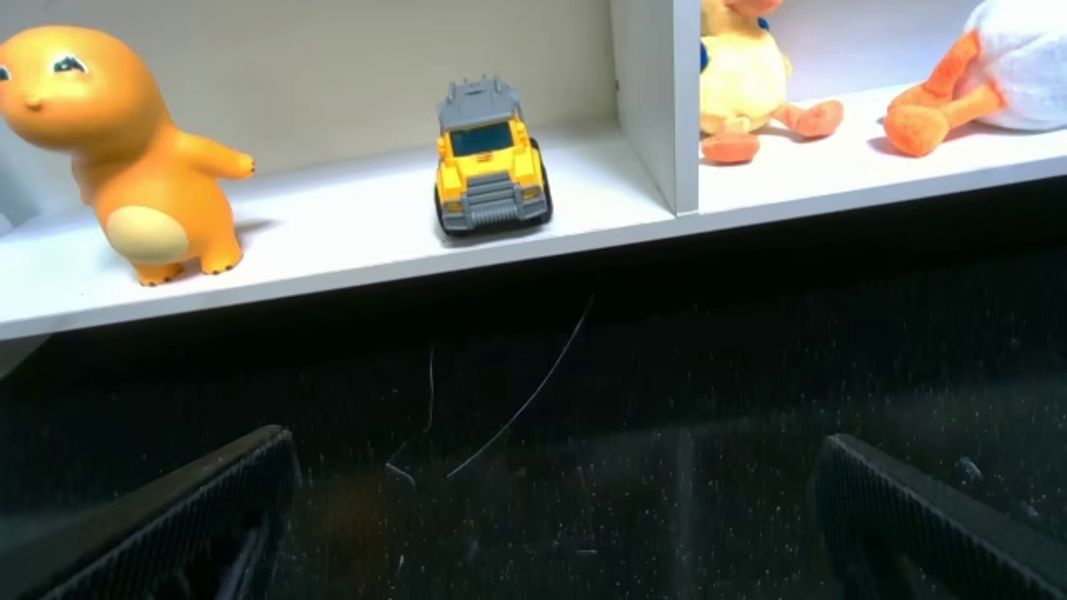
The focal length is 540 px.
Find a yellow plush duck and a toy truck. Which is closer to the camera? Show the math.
Yellow plush duck: pixel (742, 84), depth: about 32.5 cm
Toy truck: pixel (489, 159), depth: about 28.6 cm
Comparison: 28.6 < 32.5
Closer: toy truck
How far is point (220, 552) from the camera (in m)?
0.081
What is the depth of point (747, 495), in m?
0.252
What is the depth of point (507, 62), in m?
0.428
